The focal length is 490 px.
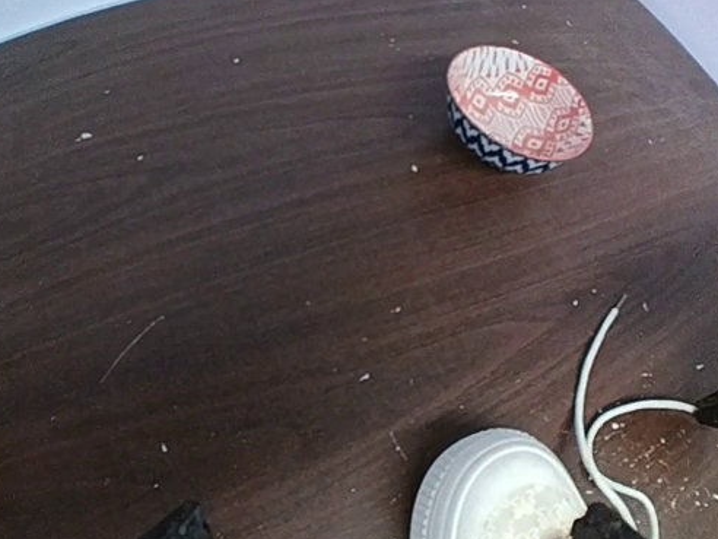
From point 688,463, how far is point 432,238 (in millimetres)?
250

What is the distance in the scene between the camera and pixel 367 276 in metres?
0.309

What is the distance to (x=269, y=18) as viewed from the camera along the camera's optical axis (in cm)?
41.5

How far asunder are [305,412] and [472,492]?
0.336 feet

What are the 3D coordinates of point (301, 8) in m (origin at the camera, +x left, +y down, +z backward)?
(0.058, -0.252, -0.429)

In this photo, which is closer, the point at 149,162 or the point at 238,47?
the point at 149,162

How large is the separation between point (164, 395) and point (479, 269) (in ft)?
0.704

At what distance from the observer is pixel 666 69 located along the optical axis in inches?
19.82

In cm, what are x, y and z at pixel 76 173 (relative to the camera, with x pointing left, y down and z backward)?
(20.5, -7.0, -31.3)

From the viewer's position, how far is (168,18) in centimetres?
40.0

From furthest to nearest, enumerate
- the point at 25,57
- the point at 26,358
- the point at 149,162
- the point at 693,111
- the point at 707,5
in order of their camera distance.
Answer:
1. the point at 707,5
2. the point at 693,111
3. the point at 25,57
4. the point at 149,162
5. the point at 26,358

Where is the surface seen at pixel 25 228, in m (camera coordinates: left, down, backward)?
(0.232, -0.029, -0.288)

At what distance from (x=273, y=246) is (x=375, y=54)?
8.38 inches

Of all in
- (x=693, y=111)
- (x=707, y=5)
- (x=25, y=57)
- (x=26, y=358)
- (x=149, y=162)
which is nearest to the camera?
(x=26, y=358)

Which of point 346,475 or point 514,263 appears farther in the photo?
point 514,263

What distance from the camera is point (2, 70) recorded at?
0.350 meters

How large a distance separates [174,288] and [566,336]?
0.257 meters

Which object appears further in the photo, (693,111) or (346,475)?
(693,111)

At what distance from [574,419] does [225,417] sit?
0.698ft

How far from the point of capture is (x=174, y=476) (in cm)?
23.8

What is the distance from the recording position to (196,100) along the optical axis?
35.7 cm

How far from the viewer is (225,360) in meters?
0.272

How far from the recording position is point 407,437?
0.267 meters
